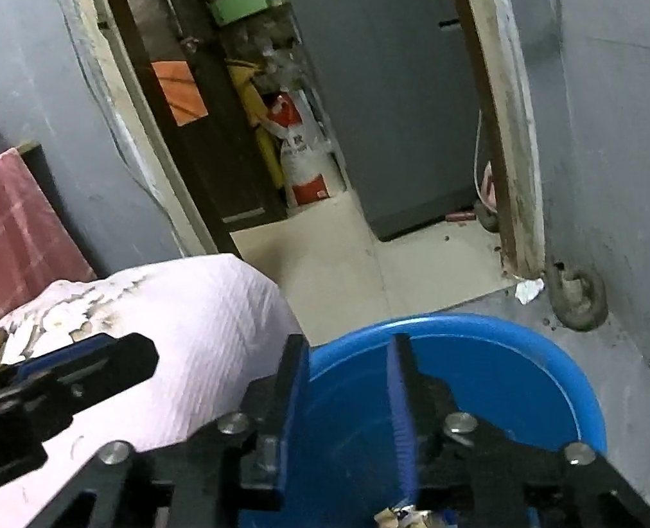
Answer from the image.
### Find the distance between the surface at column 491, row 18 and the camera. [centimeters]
~57.3 cm

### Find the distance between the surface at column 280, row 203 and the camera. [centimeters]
~166.5 cm

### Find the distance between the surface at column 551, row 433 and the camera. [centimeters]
~23.9 cm

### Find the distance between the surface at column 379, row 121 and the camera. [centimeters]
~102.4 cm

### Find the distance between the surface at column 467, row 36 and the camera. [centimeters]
~68.0 cm

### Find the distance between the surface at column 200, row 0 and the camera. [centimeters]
~124.6 cm

